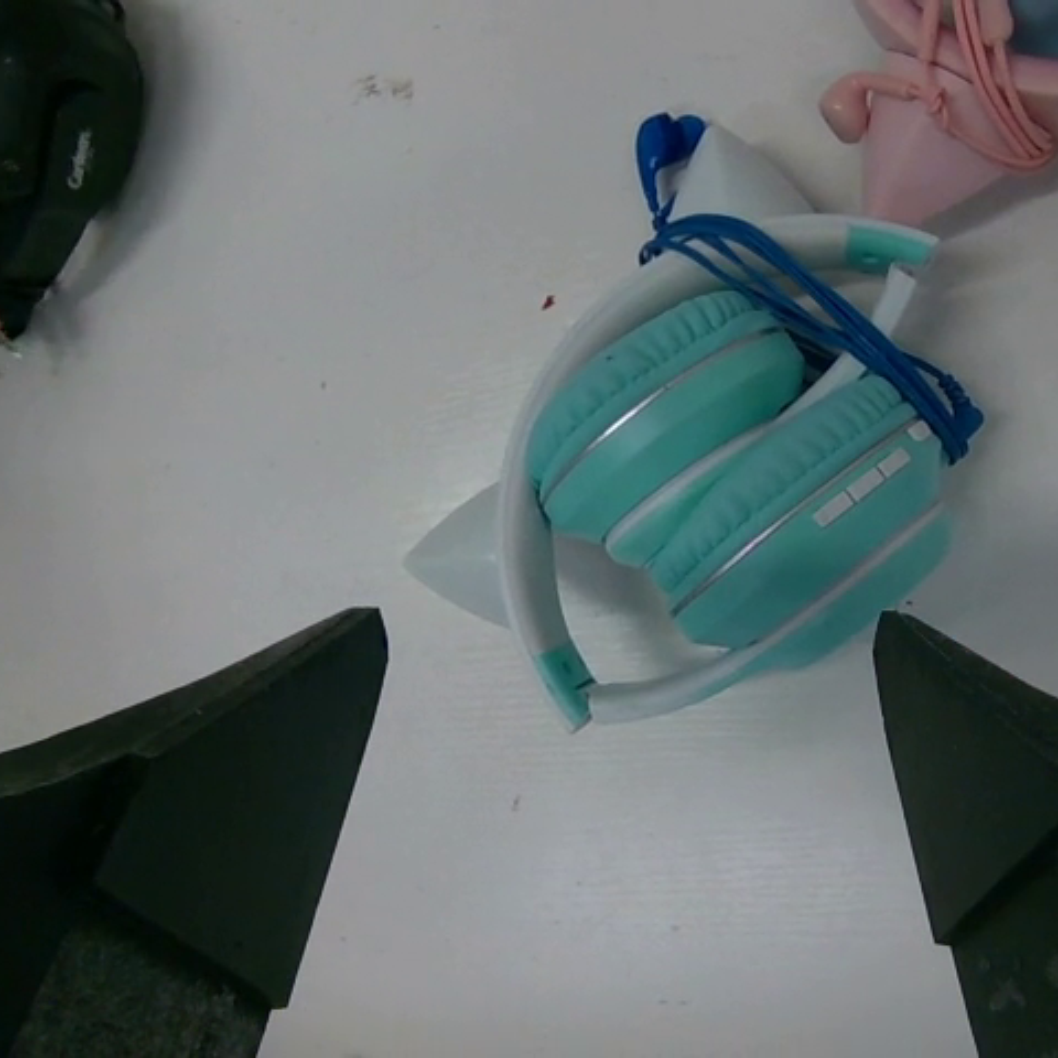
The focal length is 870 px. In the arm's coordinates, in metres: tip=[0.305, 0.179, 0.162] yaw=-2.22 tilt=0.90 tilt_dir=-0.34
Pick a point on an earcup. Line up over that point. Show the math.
Earcup: pixel (710, 369)
Spot straight below the gripper: (737, 592)
Gap right in the image ≈ -0.009 m
Gap up in the image ≈ 0.056 m
Image right, in the arm's axes = (cos(yaw), sin(yaw)) = (cos(-2.22), sin(-2.22)) = (-0.605, -0.797)
Image up, in the arm's axes = (-sin(yaw), cos(yaw)) = (0.797, -0.605)
Move = gap right × image right + gap up × image up = -0.009 × (-0.605, -0.797) + 0.056 × (0.797, -0.605) = (0.050, -0.027) m
New position = tip + move = (0.305, 0.179) + (0.050, -0.027) = (0.355, 0.152) m
Distance to move = √(0.050² + (-0.027)²) = 0.057 m
Lined up to begin with (within 0.02 m)? 0.057 ≥ 0.02, so no
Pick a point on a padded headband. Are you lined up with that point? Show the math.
Padded headband: pixel (827, 243)
Spot straight below the gripper: (737, 592)
Gap right in the image ≈ 0.016 m
Gap up in the image ≈ 0.093 m
Image right, in the arm's axes = (cos(yaw), sin(yaw)) = (cos(-2.22), sin(-2.22)) = (-0.605, -0.797)
Image up, in the arm's axes = (-sin(yaw), cos(yaw)) = (0.797, -0.605)
Move = gap right × image right + gap up × image up = 0.016 × (-0.605, -0.797) + 0.093 × (0.797, -0.605) = (0.064, -0.069) m
New position = tip + move = (0.305, 0.179) + (0.064, -0.069) = (0.369, 0.110) m
Distance to move = √(0.064² + (-0.069)²) = 0.094 m
Lined up (within 0.02 m)? 0.094 ≥ 0.02, so no
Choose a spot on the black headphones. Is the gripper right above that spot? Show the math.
Black headphones: pixel (38, 87)
Spot straight below the gripper: (737, 592)
Gap right in the image ≈ -0.273 m
Gap up in the image ≈ 0.174 m
Image right, in the arm's axes = (cos(yaw), sin(yaw)) = (cos(-2.22), sin(-2.22)) = (-0.605, -0.797)
Image up, in the arm's axes = (-sin(yaw), cos(yaw)) = (0.797, -0.605)
Move = gap right × image right + gap up × image up = -0.273 × (-0.605, -0.797) + 0.174 × (0.797, -0.605) = (0.304, 0.112) m
New position = tip + move = (0.305, 0.179) + (0.304, 0.112) = (0.609, 0.291) m
Distance to move = √(0.304² + 0.112²) = 0.324 m
Lined up (within 0.02 m)? 0.324 ≥ 0.02, so no
